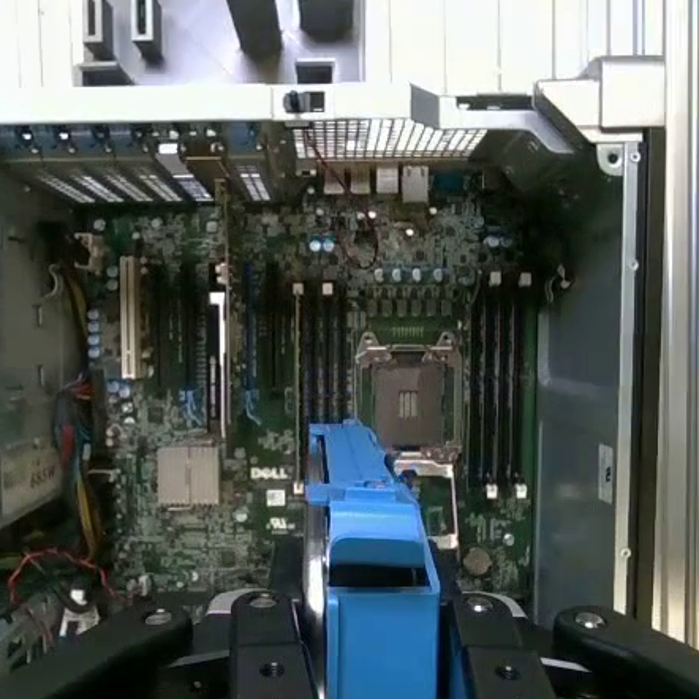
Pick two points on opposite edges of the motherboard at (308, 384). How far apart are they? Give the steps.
Real size ≈ 31.5 cm
Edge pixels: (93, 381), (534, 388)
Size in the image = √((534 - 93)² + (388 - 381)²) = 441 px
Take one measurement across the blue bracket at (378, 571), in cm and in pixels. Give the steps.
Real size ≈ 2.1 cm
Edge pixels: (329, 576), (433, 566)
Size in the image = √((433 - 329)² + (576 - 566)²) = 104 px
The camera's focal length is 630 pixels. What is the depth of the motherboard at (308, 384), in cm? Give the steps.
Depth = focal length · real size / size in the image = 630 · 31.5 / 441 = 45.0 cm
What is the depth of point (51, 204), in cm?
40.4
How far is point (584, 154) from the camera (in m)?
0.304
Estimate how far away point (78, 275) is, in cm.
43.5
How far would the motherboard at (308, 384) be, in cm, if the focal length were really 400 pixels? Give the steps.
Depth = focal length · real size / size in the image = 400 · 31.5 / 441 = 28.6 cm
